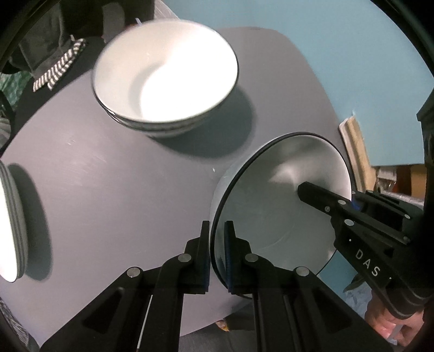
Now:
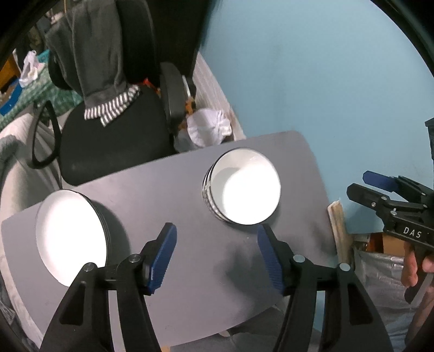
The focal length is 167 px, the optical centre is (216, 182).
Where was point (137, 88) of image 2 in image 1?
[82, 40]
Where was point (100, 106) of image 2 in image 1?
[47, 72]
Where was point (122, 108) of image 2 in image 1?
[68, 65]
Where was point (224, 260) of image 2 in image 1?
[175, 214]
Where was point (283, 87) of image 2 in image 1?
out of view
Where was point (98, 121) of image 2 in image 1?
[46, 88]
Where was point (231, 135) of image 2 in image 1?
hidden
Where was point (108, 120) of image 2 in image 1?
[55, 82]
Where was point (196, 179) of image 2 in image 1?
hidden
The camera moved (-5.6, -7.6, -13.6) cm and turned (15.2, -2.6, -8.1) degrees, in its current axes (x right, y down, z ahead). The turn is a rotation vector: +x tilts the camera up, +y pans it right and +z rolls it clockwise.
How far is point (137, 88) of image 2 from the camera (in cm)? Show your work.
Same point in image 1: (82, 40)
Lens distortion: too large to triangulate
Estimated depth: about 52.5 cm
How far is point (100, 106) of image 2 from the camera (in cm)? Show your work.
Same point in image 1: (47, 72)
Lens distortion: too large to triangulate
Estimated depth: about 48.8 cm
